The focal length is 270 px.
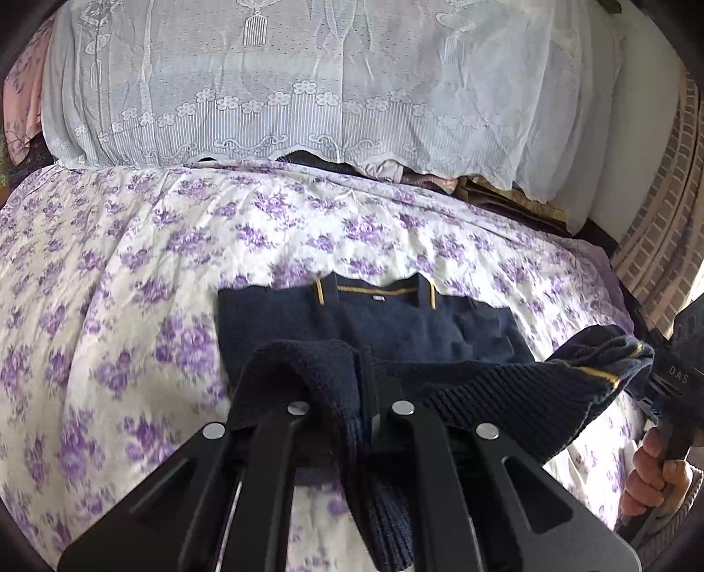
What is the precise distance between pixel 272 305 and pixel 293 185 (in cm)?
31.8

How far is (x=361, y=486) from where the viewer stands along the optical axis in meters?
0.077

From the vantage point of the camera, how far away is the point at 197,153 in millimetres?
521

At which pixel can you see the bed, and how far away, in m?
(132,264), 0.257 m

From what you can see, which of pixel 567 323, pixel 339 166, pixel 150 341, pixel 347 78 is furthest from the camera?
pixel 339 166

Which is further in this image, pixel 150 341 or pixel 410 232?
pixel 410 232

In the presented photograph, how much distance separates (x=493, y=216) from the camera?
0.590 m

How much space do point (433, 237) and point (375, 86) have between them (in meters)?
0.370

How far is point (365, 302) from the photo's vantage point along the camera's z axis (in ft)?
1.040

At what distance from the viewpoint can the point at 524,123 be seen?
469 millimetres

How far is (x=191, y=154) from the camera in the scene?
52.1 centimetres

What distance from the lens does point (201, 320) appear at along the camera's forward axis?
0.753 ft

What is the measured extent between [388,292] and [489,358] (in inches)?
6.07

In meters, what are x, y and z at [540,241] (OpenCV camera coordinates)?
(0.473, -0.116, 0.537)

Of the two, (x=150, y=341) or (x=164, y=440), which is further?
(x=150, y=341)

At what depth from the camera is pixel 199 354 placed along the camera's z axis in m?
0.204

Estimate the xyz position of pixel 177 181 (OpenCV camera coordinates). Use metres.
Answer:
(-0.321, -0.202, 0.404)

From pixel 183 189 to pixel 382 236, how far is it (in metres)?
0.368
